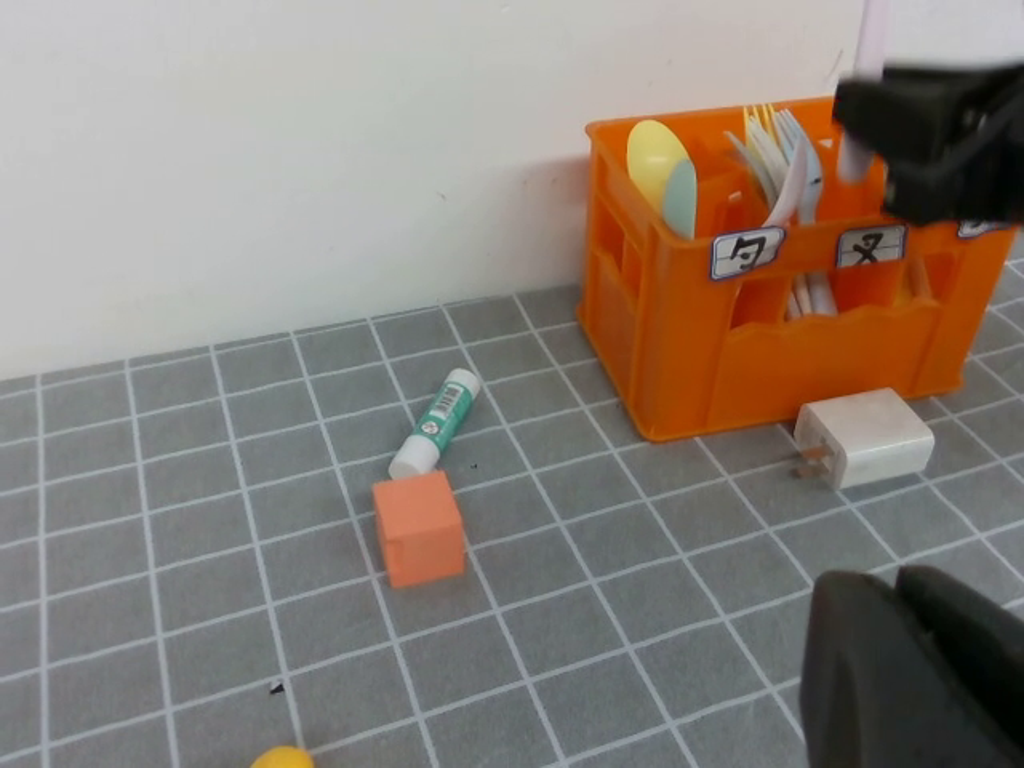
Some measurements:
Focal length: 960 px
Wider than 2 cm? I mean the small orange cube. yes
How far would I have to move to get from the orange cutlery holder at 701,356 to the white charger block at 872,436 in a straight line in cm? 10.0
